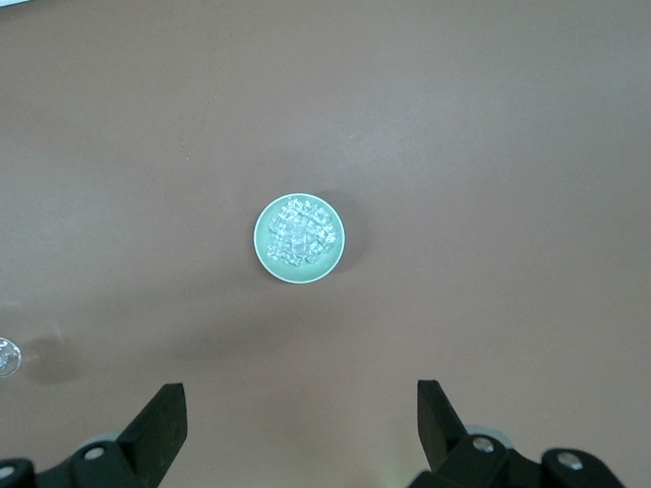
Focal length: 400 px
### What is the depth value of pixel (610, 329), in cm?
65.6 cm

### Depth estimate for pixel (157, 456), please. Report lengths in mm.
124 mm

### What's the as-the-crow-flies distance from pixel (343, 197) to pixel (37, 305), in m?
0.541 m

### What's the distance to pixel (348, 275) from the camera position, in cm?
64.4 cm

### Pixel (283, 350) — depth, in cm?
66.1 cm

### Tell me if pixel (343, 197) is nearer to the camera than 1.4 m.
yes

